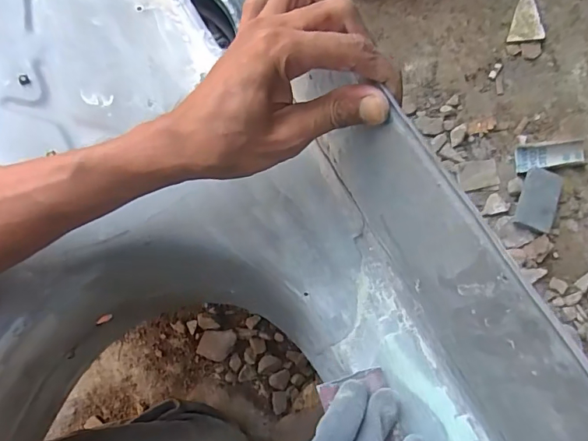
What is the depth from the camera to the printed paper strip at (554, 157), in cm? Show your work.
Opposite edges: (514, 161), (584, 152)
Physical size across the line of sight ≈ 11.9 cm
Size in pixels = √((584 - 514)² + (161 - 152)²) = 71 px
Focal length ≈ 460 px
Depth = focal length · physical size / size in pixels = 460 · 11.9 / 71 = 77.1 cm
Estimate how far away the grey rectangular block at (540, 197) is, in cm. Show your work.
Opposite edges: (548, 170), (530, 230)
Physical size across the line of sight ≈ 10.2 cm
Size in pixels = √((548 - 530)² + (230 - 170)²) = 63 px
Depth = focal length · physical size / size in pixels = 460 · 10.2 / 63 = 74.5 cm
